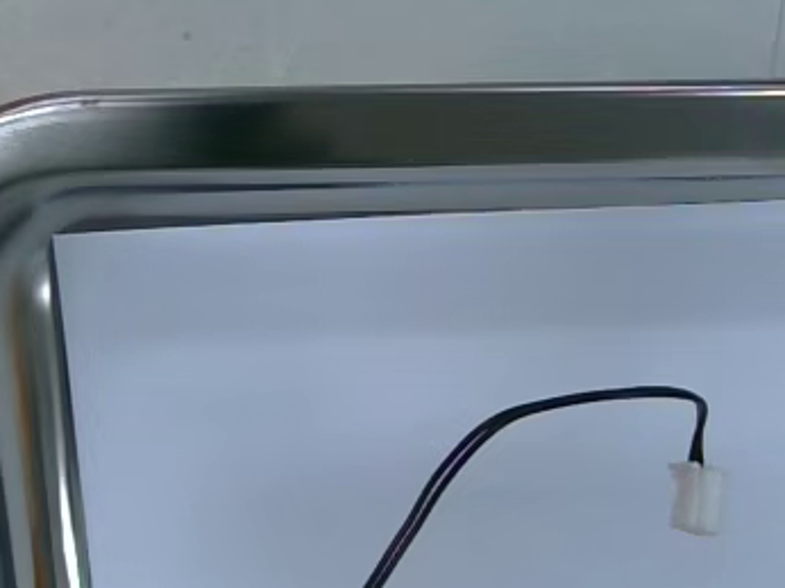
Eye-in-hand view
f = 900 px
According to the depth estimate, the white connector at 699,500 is 188mm from the camera.
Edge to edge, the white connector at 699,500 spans 10mm.
